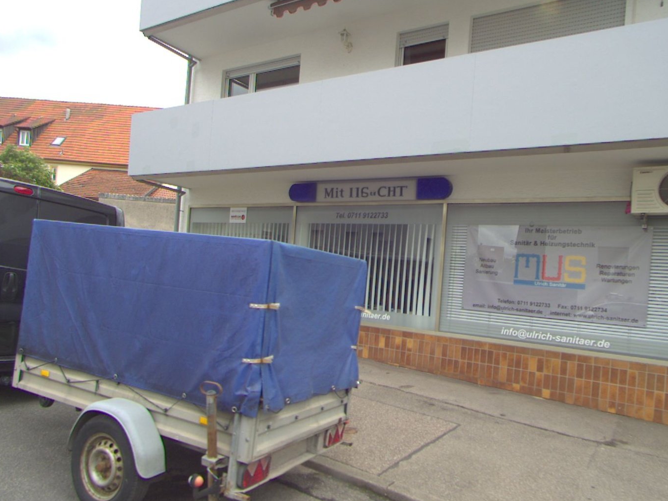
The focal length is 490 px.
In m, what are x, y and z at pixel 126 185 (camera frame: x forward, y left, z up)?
(39.42, 15.80, 4.71)

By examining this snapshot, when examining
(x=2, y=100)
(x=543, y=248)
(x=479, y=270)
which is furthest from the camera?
(x=2, y=100)

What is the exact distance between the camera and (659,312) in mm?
5670

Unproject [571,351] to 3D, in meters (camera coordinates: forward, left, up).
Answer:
(6.10, -3.13, -1.28)

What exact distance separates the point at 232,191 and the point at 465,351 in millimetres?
5710

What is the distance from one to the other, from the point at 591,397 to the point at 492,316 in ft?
5.39

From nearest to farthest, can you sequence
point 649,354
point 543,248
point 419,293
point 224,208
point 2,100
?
point 649,354, point 543,248, point 419,293, point 224,208, point 2,100

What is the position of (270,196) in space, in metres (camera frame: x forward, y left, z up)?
(9.54, 1.19, 0.98)

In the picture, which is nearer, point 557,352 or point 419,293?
point 557,352

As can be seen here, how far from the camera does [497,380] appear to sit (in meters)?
6.62

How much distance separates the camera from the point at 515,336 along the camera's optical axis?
21.7 ft

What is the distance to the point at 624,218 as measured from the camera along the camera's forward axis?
5.92 metres

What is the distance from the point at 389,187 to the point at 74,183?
37676 millimetres

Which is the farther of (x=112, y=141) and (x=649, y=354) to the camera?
(x=112, y=141)

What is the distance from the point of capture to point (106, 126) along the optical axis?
45.7 m

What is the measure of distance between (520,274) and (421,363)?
1.99 metres

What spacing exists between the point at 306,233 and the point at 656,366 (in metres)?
5.98

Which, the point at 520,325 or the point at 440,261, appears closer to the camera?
the point at 520,325

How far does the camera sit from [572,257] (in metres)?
6.23

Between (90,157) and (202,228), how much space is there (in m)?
36.7

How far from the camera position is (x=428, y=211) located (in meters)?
7.54

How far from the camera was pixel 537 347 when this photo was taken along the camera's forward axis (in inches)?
250

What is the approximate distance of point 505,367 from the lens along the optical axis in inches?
259
